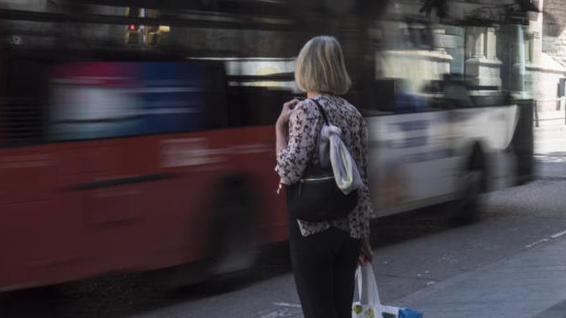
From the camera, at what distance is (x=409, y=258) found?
10203 mm

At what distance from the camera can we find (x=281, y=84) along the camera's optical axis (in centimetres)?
881

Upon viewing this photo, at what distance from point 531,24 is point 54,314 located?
7900mm

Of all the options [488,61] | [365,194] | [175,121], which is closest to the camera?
[365,194]

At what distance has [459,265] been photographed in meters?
9.85

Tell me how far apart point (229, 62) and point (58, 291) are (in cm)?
236

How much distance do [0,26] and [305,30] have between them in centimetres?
330

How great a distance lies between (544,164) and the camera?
19838mm

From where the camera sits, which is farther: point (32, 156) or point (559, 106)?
point (559, 106)

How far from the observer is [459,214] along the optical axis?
12046 mm

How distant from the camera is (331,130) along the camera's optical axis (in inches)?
176

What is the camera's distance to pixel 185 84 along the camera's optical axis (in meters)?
7.78

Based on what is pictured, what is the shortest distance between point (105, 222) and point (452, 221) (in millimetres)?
5991

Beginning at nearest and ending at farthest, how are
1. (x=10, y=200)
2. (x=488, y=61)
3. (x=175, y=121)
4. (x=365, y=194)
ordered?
(x=365, y=194)
(x=10, y=200)
(x=175, y=121)
(x=488, y=61)

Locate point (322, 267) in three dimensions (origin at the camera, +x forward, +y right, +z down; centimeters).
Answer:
(460, 17, 48)

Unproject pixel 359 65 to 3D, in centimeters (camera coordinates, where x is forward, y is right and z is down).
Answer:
(980, 71, -87)

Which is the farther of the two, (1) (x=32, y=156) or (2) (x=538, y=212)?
(2) (x=538, y=212)

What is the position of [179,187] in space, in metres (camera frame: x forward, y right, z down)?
(7.75, -0.77, 0.21)

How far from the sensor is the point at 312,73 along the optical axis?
460 centimetres

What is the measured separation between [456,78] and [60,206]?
5825 millimetres

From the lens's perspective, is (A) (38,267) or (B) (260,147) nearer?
(A) (38,267)

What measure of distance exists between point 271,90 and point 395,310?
4.28m

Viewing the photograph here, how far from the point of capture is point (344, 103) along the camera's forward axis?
4.72 meters
